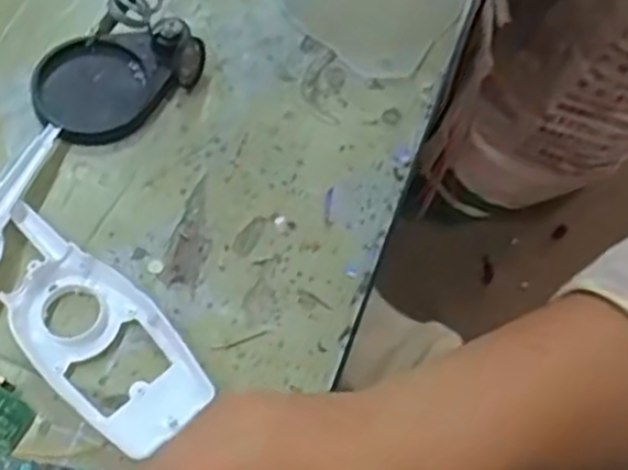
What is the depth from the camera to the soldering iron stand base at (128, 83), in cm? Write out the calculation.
Edge pixels: (31, 99), (205, 62)
Actual span parallel to the image plane ≈ 9.8 cm
Span in pixels = √((205 − 31)² + (99 − 62)²) = 178 px
Focal length ≈ 790 px
Depth = focal length × actual span ÷ span in pixels = 790 × 9.8 ÷ 178 = 43.5 cm
